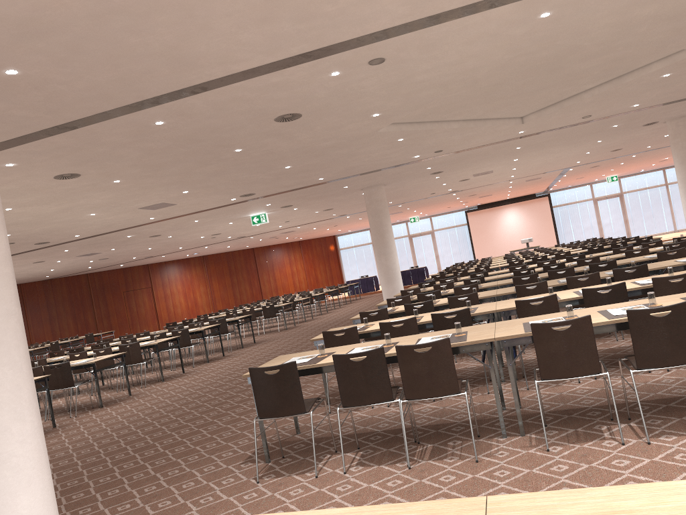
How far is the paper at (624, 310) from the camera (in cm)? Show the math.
Endpoints: (607, 311), (647, 306)
Real size ≈ 33.3 cm
Apparent size = √((647 − 607)² + (311 − 306)²) = 40 px
Focal length ≈ 590 px
Distance = focal length × real size ÷ apparent size = 590 × 33.3 ÷ 40 = 491.2 cm
